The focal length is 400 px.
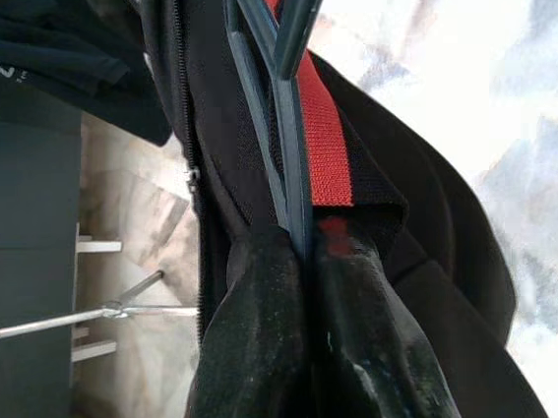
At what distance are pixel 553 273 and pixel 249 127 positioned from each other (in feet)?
2.464

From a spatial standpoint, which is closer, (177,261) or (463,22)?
(463,22)

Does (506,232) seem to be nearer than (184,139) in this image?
No

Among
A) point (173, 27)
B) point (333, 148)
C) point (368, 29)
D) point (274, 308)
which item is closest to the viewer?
point (274, 308)

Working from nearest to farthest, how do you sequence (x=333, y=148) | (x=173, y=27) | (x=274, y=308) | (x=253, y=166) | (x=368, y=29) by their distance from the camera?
(x=274, y=308) → (x=333, y=148) → (x=253, y=166) → (x=173, y=27) → (x=368, y=29)

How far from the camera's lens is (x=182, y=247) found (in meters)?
1.299

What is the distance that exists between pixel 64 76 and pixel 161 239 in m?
0.698

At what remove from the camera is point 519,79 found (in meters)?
0.729

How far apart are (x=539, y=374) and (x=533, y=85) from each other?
1.665 feet

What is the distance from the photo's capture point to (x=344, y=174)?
0.305 ft

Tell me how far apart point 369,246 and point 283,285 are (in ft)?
0.069

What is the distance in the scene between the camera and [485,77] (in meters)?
0.768

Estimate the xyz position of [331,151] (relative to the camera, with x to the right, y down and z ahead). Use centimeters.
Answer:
(1.2, -1.3, 9.4)

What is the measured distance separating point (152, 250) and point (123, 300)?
0.350 metres

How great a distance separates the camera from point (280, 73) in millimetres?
82

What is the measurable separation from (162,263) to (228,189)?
1.315 metres

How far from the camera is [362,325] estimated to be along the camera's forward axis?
5.9 cm

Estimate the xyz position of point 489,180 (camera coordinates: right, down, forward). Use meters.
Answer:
(0.397, -0.054, 0.751)

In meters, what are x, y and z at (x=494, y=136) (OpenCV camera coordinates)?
(0.405, -0.137, 0.750)

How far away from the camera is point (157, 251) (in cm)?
138.7

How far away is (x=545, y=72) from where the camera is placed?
70.1 cm

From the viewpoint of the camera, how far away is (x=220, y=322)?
0.061m

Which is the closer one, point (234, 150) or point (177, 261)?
point (234, 150)
